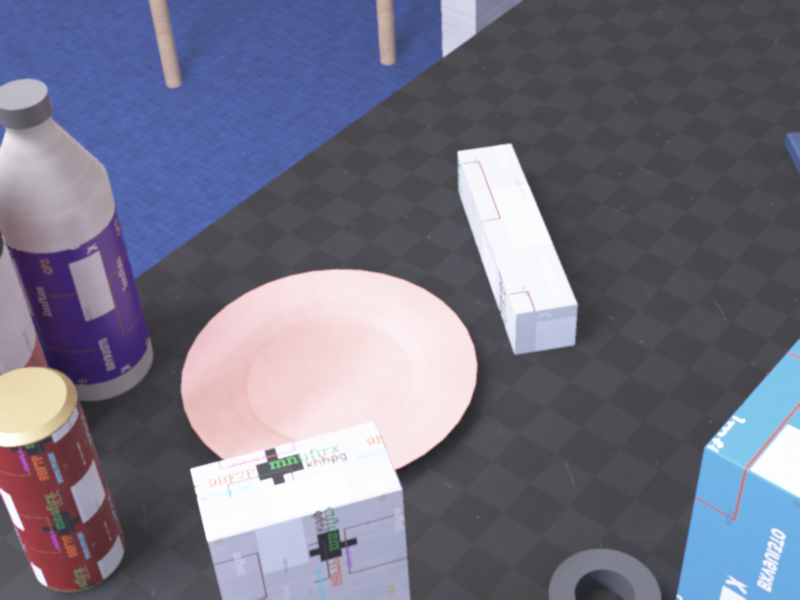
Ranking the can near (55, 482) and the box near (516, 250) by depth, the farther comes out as the box.
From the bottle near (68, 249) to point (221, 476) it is 236 millimetres.
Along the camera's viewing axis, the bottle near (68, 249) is 727 millimetres out.
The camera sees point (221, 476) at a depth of 549 millimetres.
